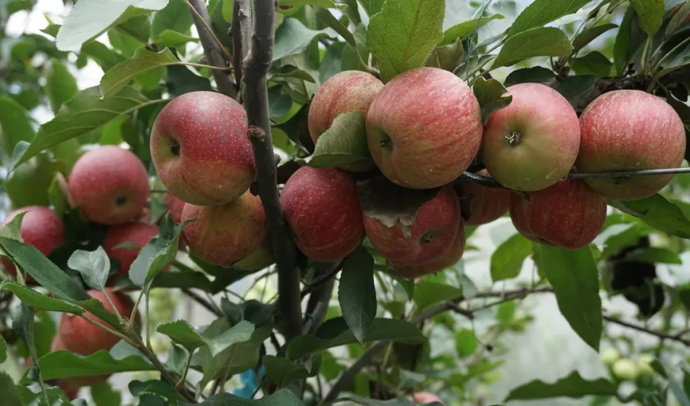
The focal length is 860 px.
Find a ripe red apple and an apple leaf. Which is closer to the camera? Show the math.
Ripe red apple: at (424, 127), depth ≈ 47.7 cm
Apple leaf: at (85, 117), depth ≈ 60.0 cm
Compare the depths: 47.7 < 60.0
Closer to the camera: ripe red apple
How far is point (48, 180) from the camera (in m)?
0.744
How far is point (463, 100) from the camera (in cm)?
48.2
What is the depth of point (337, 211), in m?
0.526
